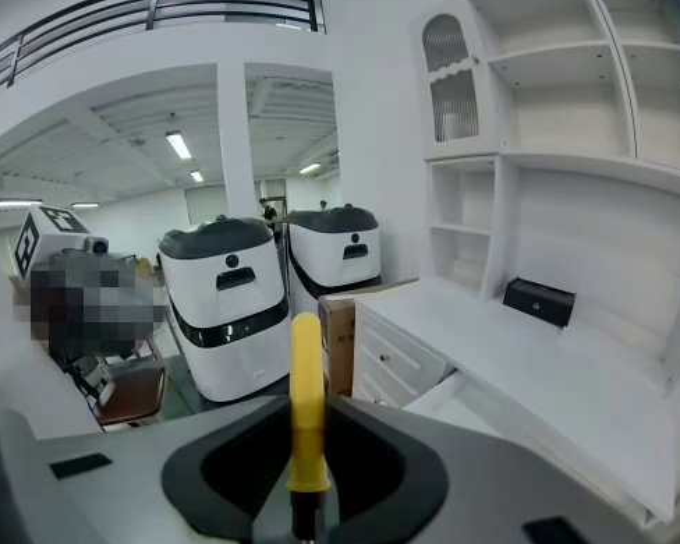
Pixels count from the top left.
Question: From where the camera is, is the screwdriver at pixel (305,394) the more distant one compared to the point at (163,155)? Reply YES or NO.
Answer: NO

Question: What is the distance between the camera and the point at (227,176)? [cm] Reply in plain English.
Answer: The point at (227,176) sits 133.5 centimeters from the camera.

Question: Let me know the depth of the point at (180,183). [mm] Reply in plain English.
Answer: The point at (180,183) lies at roughly 3566 millimeters from the camera.

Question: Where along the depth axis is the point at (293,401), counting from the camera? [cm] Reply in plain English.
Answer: In camera coordinates, the point at (293,401) has a depth of 9.9 centimeters.

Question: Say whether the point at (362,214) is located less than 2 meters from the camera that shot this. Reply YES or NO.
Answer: YES

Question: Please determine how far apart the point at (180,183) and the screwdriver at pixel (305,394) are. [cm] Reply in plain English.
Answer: From the point at (180,183) to the screwdriver at pixel (305,394) it is 517.1 centimeters.

